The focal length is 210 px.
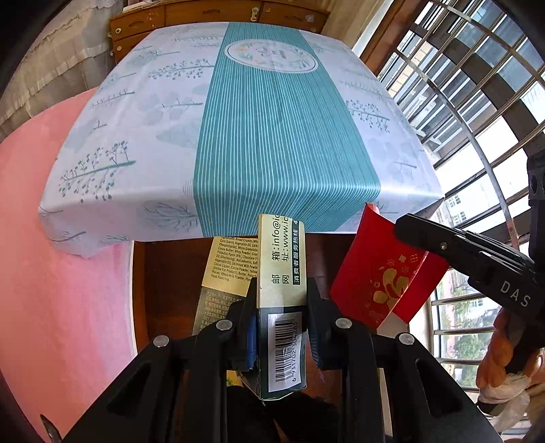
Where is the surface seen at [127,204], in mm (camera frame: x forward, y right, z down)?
(180, -164, -31)

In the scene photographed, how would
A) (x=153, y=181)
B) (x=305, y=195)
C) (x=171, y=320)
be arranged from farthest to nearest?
1. (x=171, y=320)
2. (x=305, y=195)
3. (x=153, y=181)

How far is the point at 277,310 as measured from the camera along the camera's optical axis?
90 mm

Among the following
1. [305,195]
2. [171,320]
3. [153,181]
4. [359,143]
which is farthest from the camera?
[171,320]

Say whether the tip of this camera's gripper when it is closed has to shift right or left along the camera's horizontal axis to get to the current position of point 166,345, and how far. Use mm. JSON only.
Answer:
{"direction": "left", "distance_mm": 40}

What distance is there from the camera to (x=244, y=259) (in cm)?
13.9

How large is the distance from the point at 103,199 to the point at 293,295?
0.218 meters

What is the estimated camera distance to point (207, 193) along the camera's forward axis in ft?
0.650

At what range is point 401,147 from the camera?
303mm

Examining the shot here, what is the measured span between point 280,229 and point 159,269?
2.665 ft

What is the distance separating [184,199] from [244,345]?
17.3 centimetres

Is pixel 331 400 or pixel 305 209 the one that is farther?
pixel 331 400

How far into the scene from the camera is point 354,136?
10.73 inches

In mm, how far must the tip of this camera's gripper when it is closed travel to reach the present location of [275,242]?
43

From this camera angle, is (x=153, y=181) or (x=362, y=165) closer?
(x=153, y=181)

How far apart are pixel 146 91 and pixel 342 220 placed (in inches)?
14.62

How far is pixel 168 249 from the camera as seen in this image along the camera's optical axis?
772 mm

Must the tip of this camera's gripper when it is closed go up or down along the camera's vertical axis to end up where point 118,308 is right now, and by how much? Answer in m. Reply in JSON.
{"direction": "down", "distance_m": 0.134}

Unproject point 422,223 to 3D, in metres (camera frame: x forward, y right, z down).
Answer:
(0.118, 0.095, -0.007)

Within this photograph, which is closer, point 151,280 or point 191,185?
point 191,185

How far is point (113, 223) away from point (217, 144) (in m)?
0.165

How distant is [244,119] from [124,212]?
0.182 metres

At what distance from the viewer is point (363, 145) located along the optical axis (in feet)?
0.890

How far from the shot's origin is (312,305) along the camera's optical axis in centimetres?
8.6

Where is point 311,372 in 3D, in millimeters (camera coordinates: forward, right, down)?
(742, 130, 588)

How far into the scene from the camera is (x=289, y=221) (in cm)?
10.8

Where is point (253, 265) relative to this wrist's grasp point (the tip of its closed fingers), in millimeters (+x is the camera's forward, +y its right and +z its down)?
(5, -18, -14)
